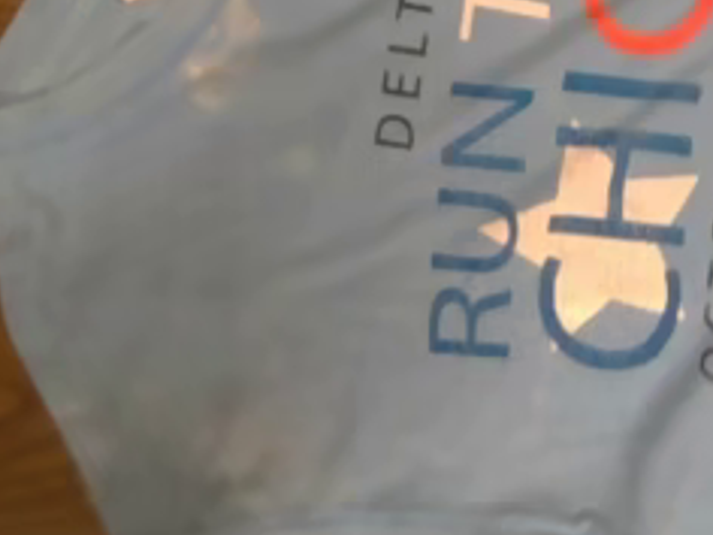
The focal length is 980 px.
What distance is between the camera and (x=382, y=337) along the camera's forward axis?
378 mm

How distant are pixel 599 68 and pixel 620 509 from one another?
0.176 metres

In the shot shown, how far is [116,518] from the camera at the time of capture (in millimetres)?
384

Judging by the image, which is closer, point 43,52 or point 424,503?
point 43,52

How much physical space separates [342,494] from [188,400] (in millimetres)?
70

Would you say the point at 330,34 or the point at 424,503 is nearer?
the point at 330,34

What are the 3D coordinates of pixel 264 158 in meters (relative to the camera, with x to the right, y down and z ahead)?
(-0.033, -0.040, 0.368)

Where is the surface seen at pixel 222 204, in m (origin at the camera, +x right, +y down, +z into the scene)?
(-0.048, -0.023, 0.369)

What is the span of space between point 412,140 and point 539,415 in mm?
119

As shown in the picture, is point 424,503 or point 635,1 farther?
point 424,503

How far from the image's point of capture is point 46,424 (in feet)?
1.244

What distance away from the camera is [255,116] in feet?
1.200

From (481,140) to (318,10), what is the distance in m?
0.076

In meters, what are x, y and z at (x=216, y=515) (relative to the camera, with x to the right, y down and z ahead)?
(-0.053, 0.096, 0.385)

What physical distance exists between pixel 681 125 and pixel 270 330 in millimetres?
176

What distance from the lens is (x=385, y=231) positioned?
0.373 m

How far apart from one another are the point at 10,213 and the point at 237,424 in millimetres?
113

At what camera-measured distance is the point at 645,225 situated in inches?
14.77

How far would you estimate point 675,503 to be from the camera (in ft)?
1.276

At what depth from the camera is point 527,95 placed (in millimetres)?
367

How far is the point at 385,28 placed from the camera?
36.3 centimetres
